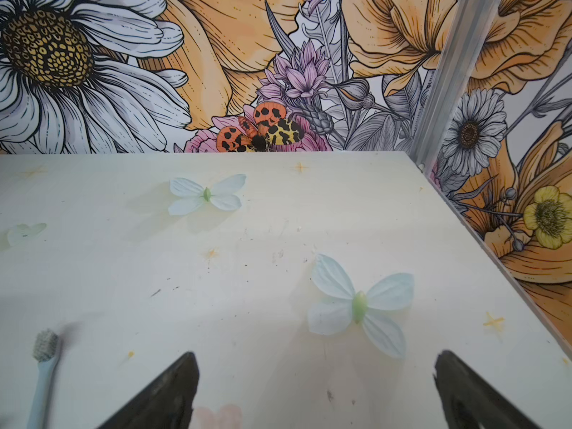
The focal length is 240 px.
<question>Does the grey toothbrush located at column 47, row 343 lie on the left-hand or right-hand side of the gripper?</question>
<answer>Left</answer>
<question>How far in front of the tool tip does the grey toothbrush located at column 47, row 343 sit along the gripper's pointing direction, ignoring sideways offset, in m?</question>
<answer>0.061 meters</answer>
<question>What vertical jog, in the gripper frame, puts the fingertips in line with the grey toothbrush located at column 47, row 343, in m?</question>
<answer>Down by 0.068 meters</answer>
